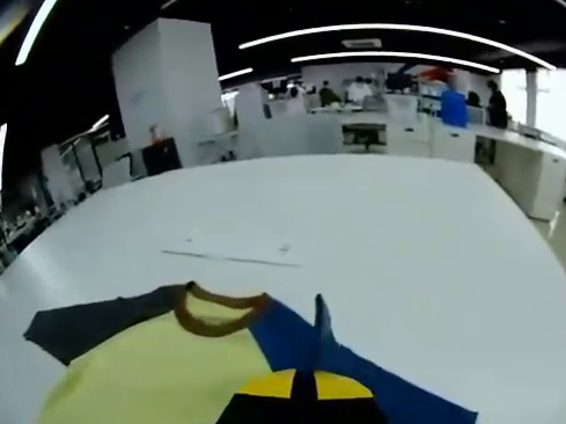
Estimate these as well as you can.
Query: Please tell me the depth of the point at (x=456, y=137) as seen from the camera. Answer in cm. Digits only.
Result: 162.0
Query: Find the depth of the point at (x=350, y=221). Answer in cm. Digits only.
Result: 41.1
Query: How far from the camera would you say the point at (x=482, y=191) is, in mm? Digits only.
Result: 455
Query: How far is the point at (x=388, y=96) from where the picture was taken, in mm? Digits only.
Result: 1790
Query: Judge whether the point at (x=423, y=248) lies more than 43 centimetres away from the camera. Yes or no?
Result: no
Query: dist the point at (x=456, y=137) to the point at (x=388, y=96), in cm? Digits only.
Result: 66.1
